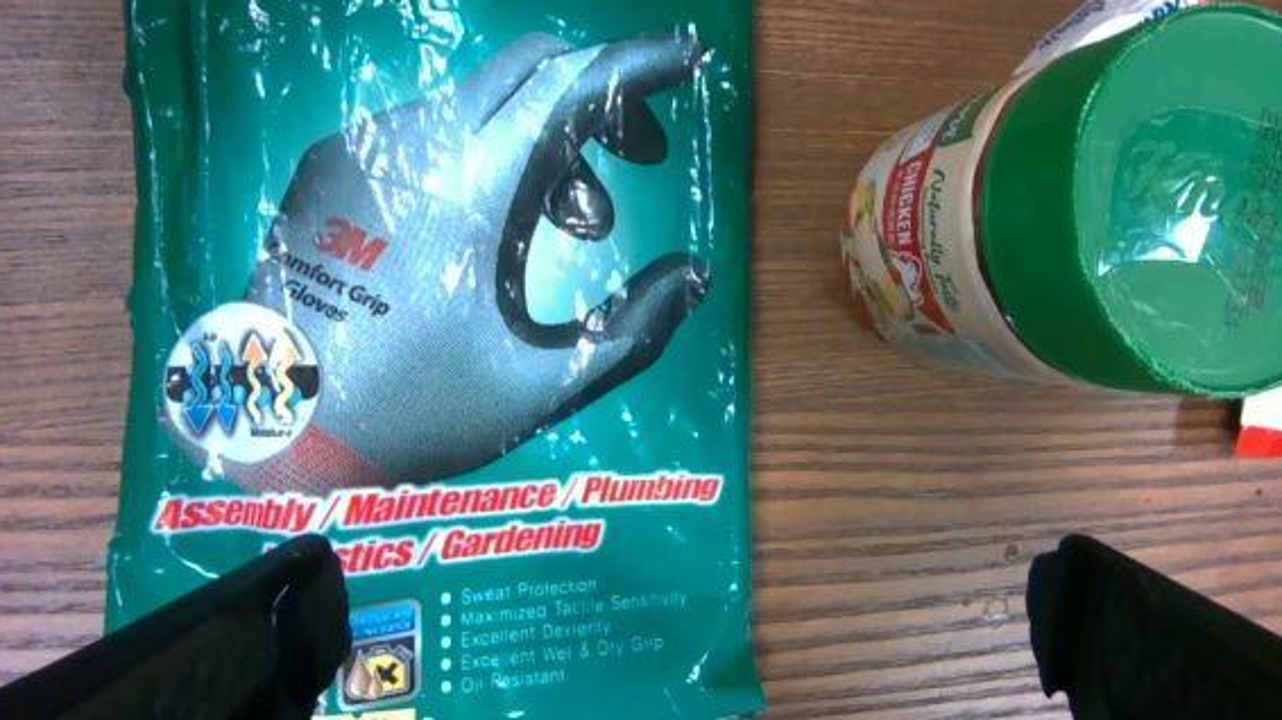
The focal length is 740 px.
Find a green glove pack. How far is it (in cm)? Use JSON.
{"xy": [438, 84], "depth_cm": 15.5}
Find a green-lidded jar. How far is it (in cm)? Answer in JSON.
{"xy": [1138, 234], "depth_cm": 11.7}
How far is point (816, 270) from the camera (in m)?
0.19
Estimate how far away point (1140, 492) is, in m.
0.22
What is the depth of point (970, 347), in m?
0.15
